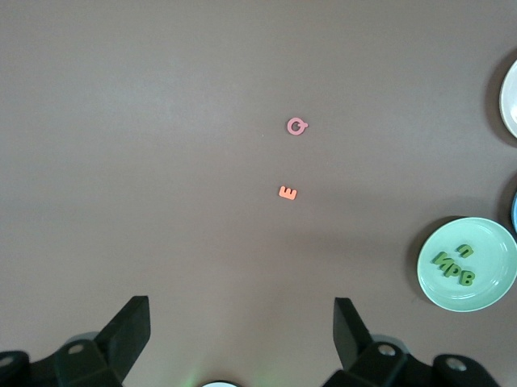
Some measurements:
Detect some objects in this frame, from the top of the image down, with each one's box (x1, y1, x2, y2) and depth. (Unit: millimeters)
pink letter: [287, 118, 309, 135]; 598 mm
orange letter: [279, 186, 297, 200]; 621 mm
mint green plate: [417, 218, 517, 312]; 633 mm
green letter: [456, 244, 474, 258]; 629 mm
green letter: [432, 252, 454, 272]; 632 mm
green letter: [444, 264, 461, 277]; 635 mm
green letter: [460, 271, 476, 286]; 633 mm

